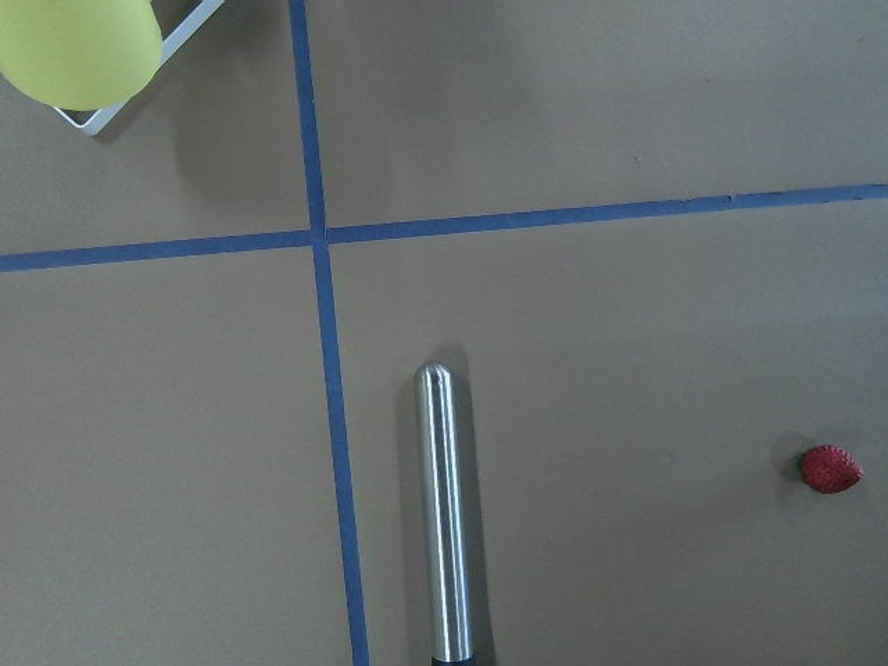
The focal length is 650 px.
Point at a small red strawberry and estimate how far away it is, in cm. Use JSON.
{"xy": [830, 471], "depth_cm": 39.7}
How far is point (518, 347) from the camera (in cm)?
40.5
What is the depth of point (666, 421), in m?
0.41
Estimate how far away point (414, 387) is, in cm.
39.8
